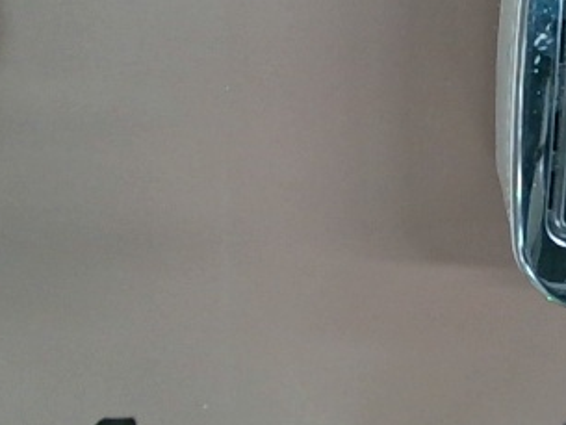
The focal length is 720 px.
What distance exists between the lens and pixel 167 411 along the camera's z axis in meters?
0.67

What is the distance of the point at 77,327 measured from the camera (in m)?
0.66

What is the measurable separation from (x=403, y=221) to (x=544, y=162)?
220mm

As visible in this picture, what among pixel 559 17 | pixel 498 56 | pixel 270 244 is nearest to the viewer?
pixel 559 17

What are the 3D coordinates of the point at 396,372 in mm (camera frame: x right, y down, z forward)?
(97, 136, 612)

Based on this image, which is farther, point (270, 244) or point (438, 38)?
point (270, 244)

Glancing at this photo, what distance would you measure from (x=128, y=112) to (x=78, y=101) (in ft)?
0.13

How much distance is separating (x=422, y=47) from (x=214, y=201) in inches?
8.15

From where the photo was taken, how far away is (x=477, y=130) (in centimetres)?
52.9

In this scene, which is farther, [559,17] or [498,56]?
[498,56]

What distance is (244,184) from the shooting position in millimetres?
585

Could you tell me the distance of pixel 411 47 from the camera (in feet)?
1.71

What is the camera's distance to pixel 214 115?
571 mm

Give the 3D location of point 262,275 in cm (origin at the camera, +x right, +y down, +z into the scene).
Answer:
(-1.5, 5.2, 60.8)

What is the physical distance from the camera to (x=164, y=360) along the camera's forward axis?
655 mm

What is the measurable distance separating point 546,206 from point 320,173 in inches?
9.31

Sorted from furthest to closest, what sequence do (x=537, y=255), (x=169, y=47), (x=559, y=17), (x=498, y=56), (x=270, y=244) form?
(x=270, y=244) → (x=169, y=47) → (x=498, y=56) → (x=537, y=255) → (x=559, y=17)

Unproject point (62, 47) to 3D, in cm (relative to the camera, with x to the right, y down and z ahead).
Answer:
(-16.7, -12.8, 58.0)

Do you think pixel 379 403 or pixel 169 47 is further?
pixel 379 403

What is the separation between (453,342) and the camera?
1.941 feet

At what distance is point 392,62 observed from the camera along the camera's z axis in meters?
0.53

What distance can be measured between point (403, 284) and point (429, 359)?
7.2 centimetres

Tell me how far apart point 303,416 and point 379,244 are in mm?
179
